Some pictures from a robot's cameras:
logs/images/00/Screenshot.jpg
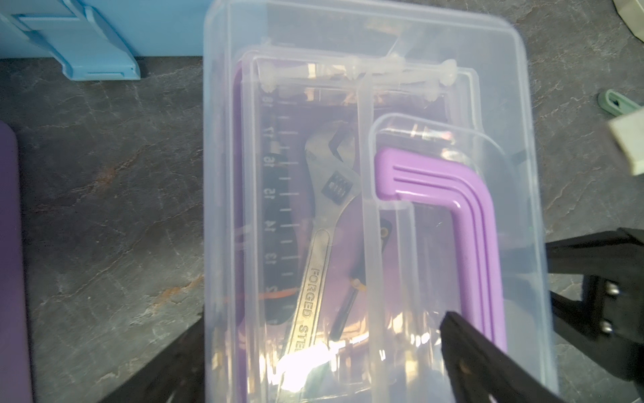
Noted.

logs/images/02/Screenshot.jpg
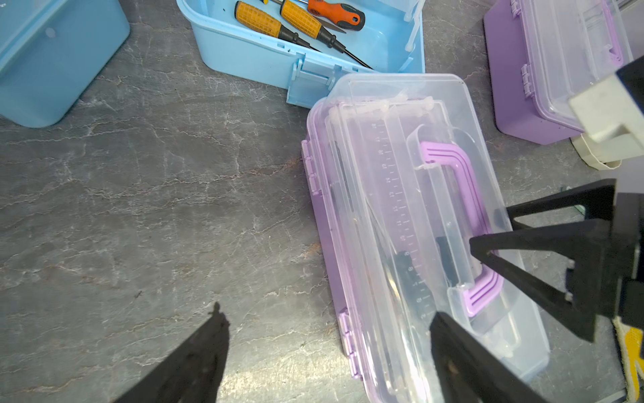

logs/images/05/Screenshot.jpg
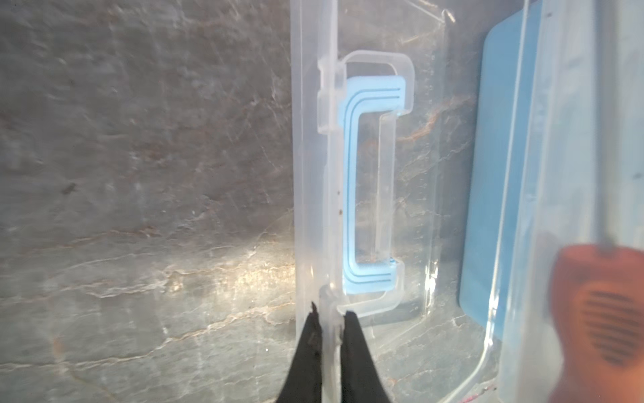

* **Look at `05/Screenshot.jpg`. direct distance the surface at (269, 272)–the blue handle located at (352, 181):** 85 mm.
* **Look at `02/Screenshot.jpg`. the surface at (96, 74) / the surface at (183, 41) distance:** 95 mm.
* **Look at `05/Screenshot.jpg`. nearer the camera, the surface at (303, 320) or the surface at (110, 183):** The surface at (110, 183).
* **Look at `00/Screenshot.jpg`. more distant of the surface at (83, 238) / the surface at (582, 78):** The surface at (582, 78).
